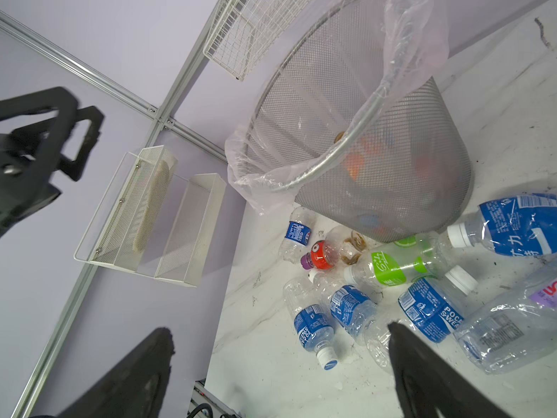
What is the depth value of the spot at <390, 127>? Answer: about 22.8 cm
distance from camera to the spot at <449, 191>? Answer: about 33.2 cm
How far from the spot at <415, 39> is the spot at <64, 41>? Answer: about 88.3 cm
So how far away from us is the spot at <64, 41> in this picture? Answer: about 63.7 cm
What's the depth to the spot at <55, 270>? Answer: about 60.4 cm
Which is nearest the camera out of the spot at <415, 39> and the spot at <412, 167>? Answer: the spot at <415, 39>
